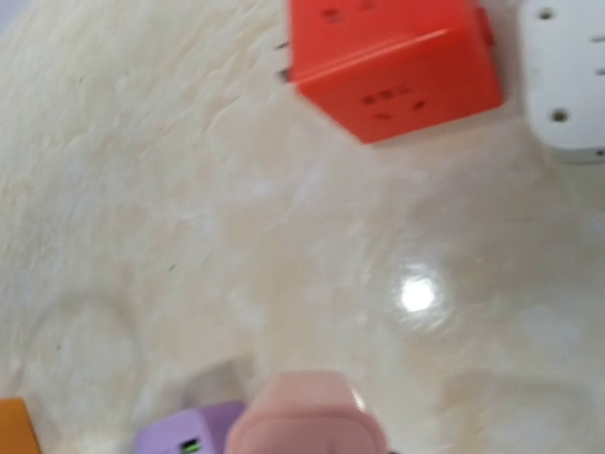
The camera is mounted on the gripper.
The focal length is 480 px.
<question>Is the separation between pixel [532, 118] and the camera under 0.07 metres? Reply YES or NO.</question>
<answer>NO</answer>
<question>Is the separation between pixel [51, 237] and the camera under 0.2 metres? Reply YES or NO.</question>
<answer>NO</answer>
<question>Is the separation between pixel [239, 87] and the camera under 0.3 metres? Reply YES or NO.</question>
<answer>YES</answer>
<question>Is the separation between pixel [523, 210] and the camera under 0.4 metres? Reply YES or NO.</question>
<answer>YES</answer>
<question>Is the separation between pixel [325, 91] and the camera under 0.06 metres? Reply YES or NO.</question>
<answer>NO</answer>
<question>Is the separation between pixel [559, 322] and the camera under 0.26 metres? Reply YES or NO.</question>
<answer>YES</answer>
